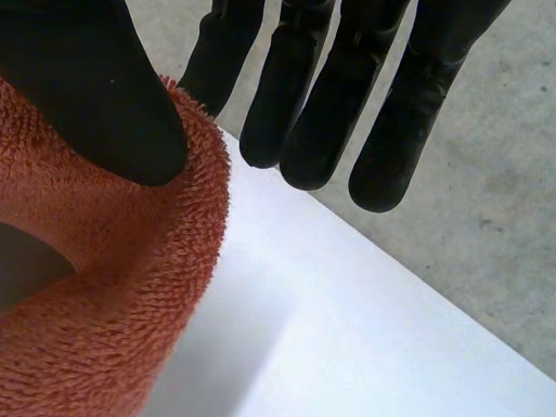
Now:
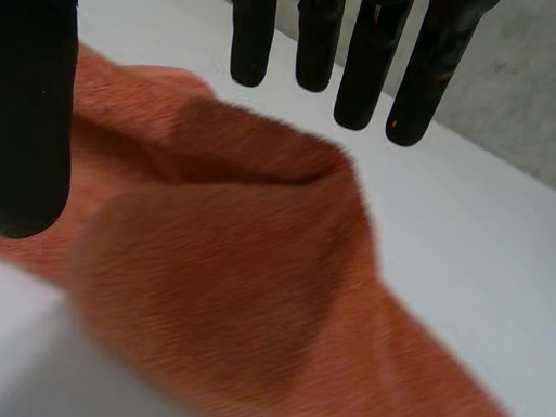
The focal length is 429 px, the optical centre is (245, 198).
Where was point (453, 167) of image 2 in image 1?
[431, 342]
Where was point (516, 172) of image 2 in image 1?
[499, 346]
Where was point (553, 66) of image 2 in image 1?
[541, 232]
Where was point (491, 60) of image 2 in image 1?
[475, 214]
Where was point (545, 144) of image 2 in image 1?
[531, 316]
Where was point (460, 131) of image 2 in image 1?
[436, 286]
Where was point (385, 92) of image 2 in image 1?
[356, 230]
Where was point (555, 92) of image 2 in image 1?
[543, 260]
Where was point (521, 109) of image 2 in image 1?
[506, 273]
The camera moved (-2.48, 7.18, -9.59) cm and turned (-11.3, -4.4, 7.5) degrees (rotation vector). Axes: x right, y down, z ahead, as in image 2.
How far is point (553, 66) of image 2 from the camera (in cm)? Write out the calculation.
In image 1: (541, 232)
Lens distortion: small
Without the rotation = (541, 232) rotated by (11.3, 4.4, -7.5) degrees = (593, 103)
Parallax in x = 593 − 553 = 40 px
Pixels from centre = 593 − 245 = 348 px
Depth = (focal length × move right − pixels from centre × move ahead) / parallax = (429 × (-2.48) − 348 × (-9.59)) / 40 = (-1063.92 − (-3337.32)) / 40 = 2273.4 / 40 = 56.8 cm
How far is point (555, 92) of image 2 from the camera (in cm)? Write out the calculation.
In image 1: (543, 260)
Lens distortion: small
Without the rotation = (543, 260) rotated by (11.3, 4.4, -7.5) degrees = (595, 132)
Parallax in x = 595 − 555 = 40 px
Pixels from centre = 595 − 245 = 350 px
Depth = (focal length × move right − pixels from centre × move ahead) / parallax = (429 × (-2.48) − 350 × (-9.59)) / 40 = (-1063.92 − (-3356.5)) / 40 = 2292.58 / 40 = 57.3 cm
